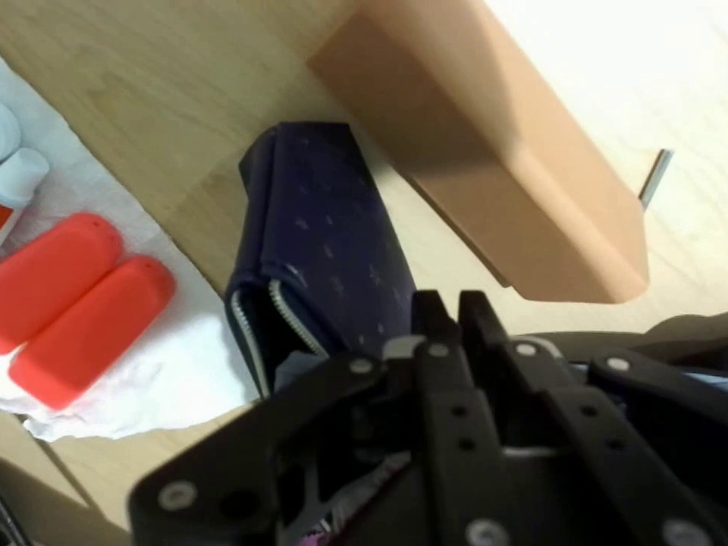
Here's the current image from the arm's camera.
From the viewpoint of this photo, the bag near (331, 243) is 8 in away.
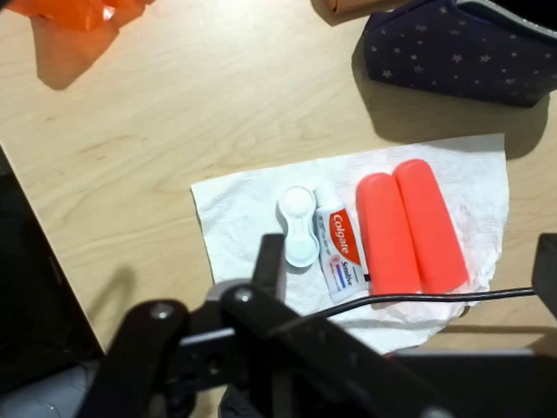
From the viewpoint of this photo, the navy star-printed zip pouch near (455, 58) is 13 in away.
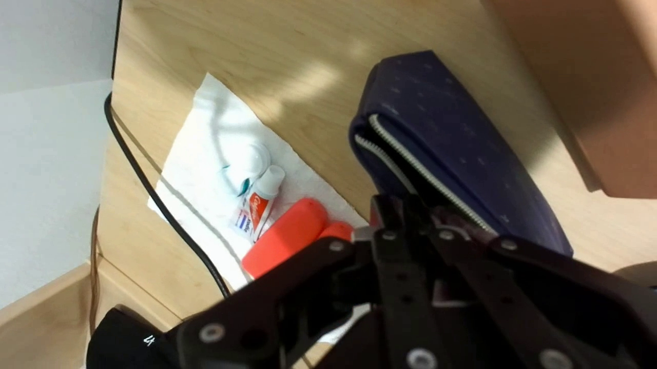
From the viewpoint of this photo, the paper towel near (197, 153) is 14 in away.
